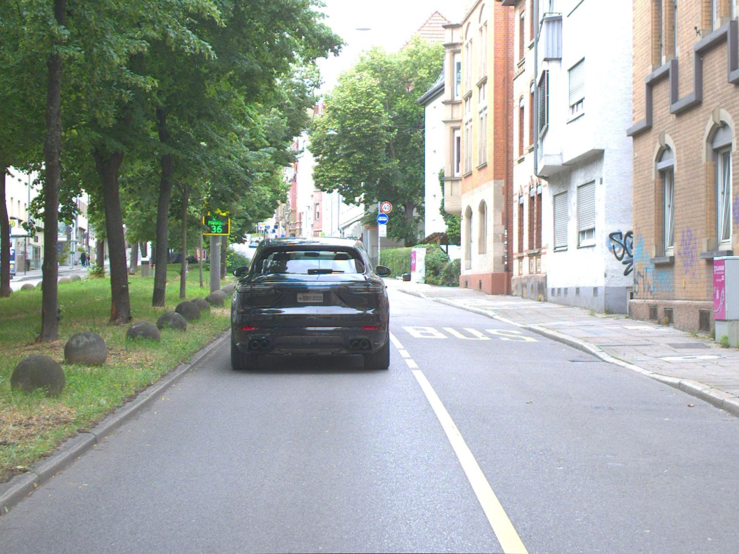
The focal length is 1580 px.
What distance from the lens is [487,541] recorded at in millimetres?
8288

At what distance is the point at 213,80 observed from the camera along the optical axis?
99.1 ft

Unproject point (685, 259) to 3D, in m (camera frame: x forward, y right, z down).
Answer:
(29.58, 5.90, -0.33)

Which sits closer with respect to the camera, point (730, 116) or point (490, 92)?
point (730, 116)

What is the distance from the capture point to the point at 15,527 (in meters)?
8.75

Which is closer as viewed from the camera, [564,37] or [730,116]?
[730,116]

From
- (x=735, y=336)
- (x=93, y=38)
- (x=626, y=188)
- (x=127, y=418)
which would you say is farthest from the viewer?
(x=626, y=188)

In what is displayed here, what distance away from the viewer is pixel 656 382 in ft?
64.0

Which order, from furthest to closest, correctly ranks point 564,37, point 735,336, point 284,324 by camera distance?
1. point 564,37
2. point 735,336
3. point 284,324

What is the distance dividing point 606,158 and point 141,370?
22404 mm

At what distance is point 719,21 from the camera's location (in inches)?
1079

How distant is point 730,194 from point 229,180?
18494 millimetres

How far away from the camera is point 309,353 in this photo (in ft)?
61.5

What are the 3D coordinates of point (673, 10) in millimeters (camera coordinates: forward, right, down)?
(31625, 6086, -5293)

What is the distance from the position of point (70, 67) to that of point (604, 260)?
20.9 m

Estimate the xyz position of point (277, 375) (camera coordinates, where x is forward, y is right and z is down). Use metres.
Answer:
(19.17, -1.11, 1.19)

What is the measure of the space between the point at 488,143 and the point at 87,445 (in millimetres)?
50717

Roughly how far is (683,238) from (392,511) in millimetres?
22892

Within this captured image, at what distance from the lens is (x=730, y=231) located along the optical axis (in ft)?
88.8

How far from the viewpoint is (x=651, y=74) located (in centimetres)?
3333

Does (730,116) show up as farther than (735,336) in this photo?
Yes

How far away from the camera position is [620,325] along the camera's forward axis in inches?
1207

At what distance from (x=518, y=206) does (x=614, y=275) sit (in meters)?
19.6
